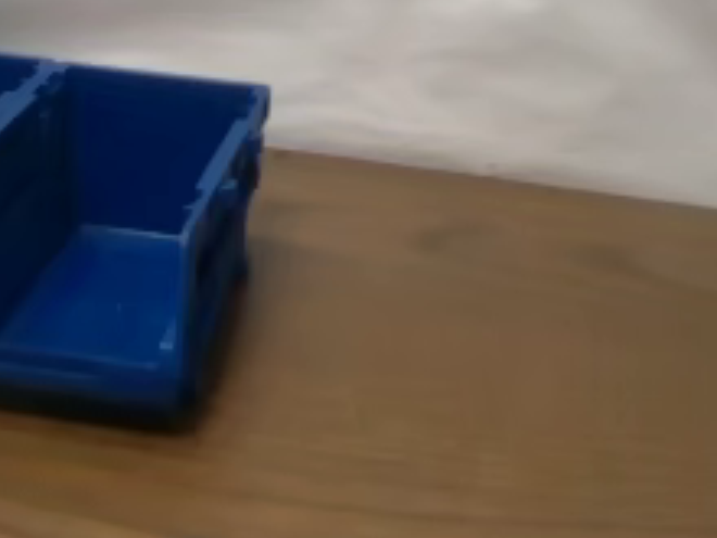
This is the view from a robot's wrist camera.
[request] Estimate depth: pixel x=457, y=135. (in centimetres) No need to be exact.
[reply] Roughly 61 cm.
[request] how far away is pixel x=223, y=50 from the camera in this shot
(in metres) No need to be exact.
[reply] I'd say 0.60 m.
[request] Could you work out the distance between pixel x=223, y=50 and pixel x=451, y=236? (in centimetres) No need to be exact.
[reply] Just about 17 cm.
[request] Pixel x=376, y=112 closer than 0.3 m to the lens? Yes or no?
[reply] no
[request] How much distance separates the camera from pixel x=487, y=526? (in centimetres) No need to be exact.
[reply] Roughly 36 cm from the viewpoint.
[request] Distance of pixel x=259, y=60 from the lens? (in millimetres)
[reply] I'd estimate 603 mm.
